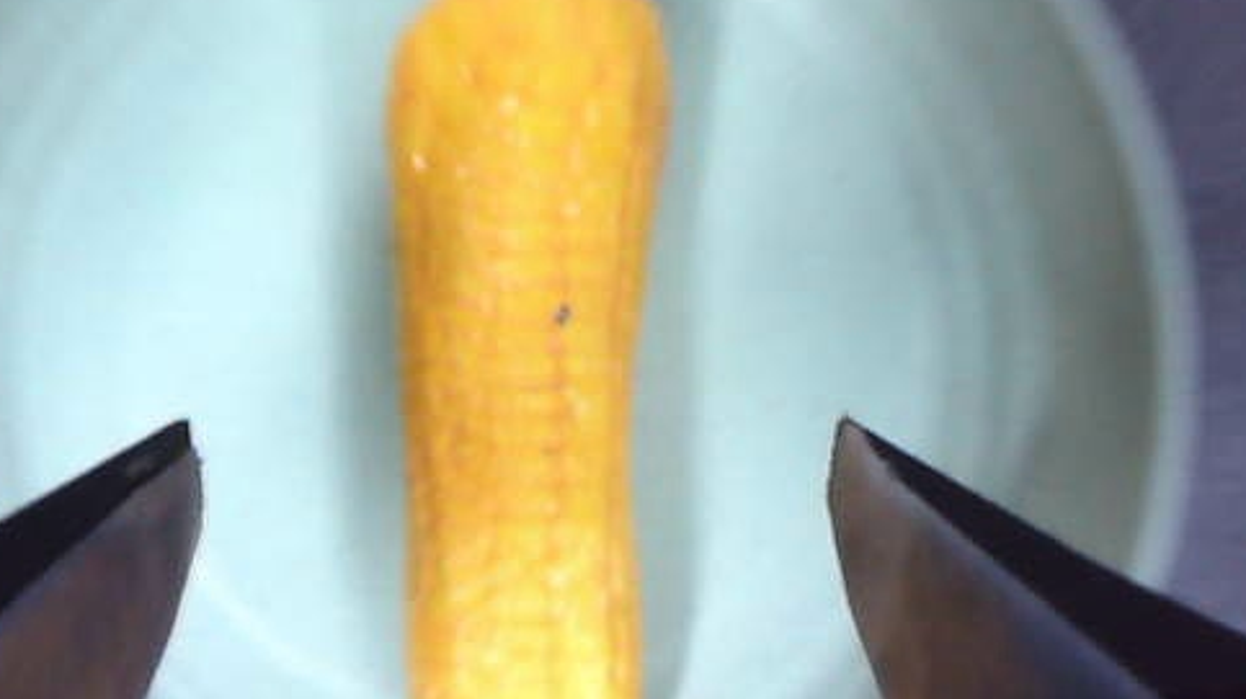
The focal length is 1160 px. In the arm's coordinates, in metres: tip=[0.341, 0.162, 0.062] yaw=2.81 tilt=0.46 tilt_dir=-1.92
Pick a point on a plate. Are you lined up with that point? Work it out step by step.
Plate: pixel (11, 202)
Spot straight below the gripper: (514, 434)
Gap right in the image: about -0.080 m
Gap up in the image: about 0.033 m
Image right, in the arm's axes = (cos(yaw), sin(yaw)) = (cos(2.81), sin(2.81)) = (-0.946, 0.326)
Image up, in the arm's axes = (-sin(yaw), cos(yaw)) = (-0.326, -0.946)
Move = gap right * image right + gap up * image up = -0.080 * (-0.946, 0.326) + 0.033 * (-0.326, -0.946) = (0.065, -0.057) m
Target = tip + move = (0.341, 0.162) + (0.065, -0.057) = (0.406, 0.105) m
Length of the move = sqrt(0.065^2 + (-0.057)^2) = 0.086 m
Lined up (within 0.02 m)? 0.086 >= 0.02, so no
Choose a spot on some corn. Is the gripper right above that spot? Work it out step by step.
Corn: pixel (514, 478)
Spot straight below the gripper: (514, 434)
Gap right in the image: about 0.001 m
Gap up in the image: about -0.006 m
Image right, in the arm's axes = (cos(yaw), sin(yaw)) = (cos(2.81), sin(2.81)) = (-0.946, 0.326)
Image up, in the arm's axes = (-sin(yaw), cos(yaw)) = (-0.326, -0.946)
Move = gap right * image right + gap up * image up = 0.001 * (-0.946, 0.326) + (-0.006) * (-0.326, -0.946) = (0.001, 0.006) m
Target = tip + move = (0.341, 0.162) + (0.001, 0.006) = (0.342, 0.168) m
Length of the move = sqrt(0.001^2 + 0.006^2) = 0.006 m
Lined up (within 0.02 m)? 0.006 < 0.02, so yes
